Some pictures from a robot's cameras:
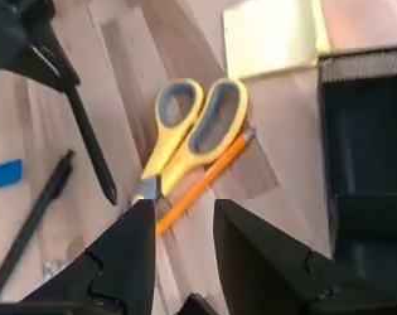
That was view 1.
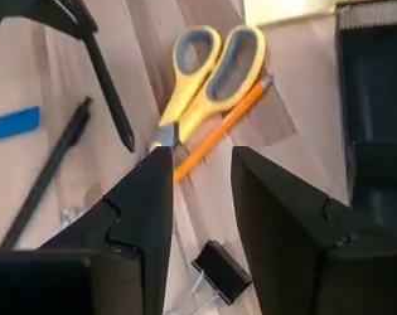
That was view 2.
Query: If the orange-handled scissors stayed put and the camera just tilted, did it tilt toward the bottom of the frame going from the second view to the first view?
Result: no
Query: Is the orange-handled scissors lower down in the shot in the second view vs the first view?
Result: no
